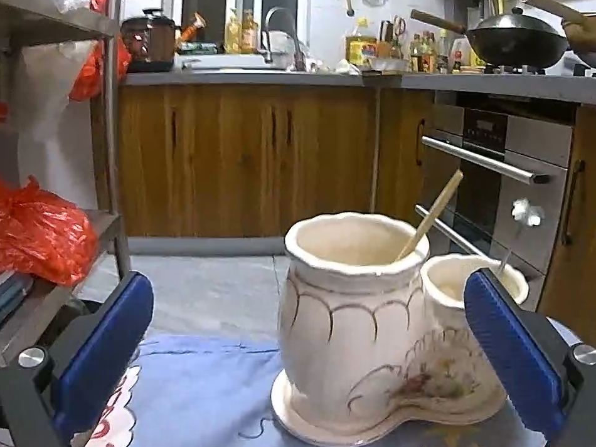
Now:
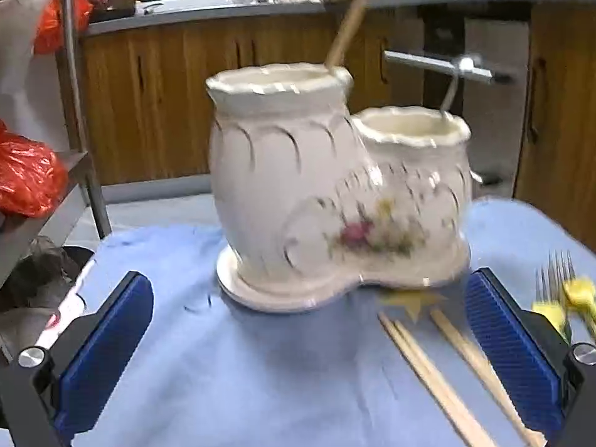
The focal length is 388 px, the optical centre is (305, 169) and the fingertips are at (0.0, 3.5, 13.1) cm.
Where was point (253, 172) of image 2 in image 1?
[330, 341]
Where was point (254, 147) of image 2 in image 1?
[334, 320]
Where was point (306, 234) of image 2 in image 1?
[371, 391]
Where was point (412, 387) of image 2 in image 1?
out of view
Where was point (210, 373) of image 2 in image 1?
out of view
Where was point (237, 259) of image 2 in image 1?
[292, 390]
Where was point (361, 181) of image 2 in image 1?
[426, 344]
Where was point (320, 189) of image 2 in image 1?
[391, 358]
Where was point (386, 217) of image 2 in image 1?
[444, 373]
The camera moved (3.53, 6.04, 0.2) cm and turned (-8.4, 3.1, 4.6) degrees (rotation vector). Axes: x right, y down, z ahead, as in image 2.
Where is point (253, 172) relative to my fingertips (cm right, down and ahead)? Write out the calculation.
In image 1: (330, 341)
Lens distortion: too large to triangulate
Depth by eye ≈ 20.1 cm
Right of the camera = (x − centre x) × depth / focal length = (253 − 305) × 20.1 / 388 = -2.7 cm
Down from the camera = (y − centre y) × depth / focal length = (172 − 169) × 20.1 / 388 = 0.2 cm
Offset = (right, down, depth) − fingertips = (-2.7, 0.2, 20.1) − (0.0, 3.5, 13.1) = (-2.7, -3.3, 7.0) cm
Would the fingertips close on that exact spot? no
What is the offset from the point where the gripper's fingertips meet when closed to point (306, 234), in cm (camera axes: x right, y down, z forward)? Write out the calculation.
In image 1: (371, 391)
Lens distortion: too large to triangulate
Depth by eye ≈ 21.3 cm
Right of the camera = (x − centre x) × depth / focal length = (306 − 305) × 21.3 / 388 = 0.1 cm
Down from the camera = (y − centre y) × depth / focal length = (234 − 169) × 21.3 / 388 = 3.6 cm
Offset = (right, down, depth) − fingertips = (0.1, 3.6, 21.3) − (0.0, 3.5, 13.1) = (0.1, 0.1, 8.2) cm
Would the fingertips close on that exact spot? no
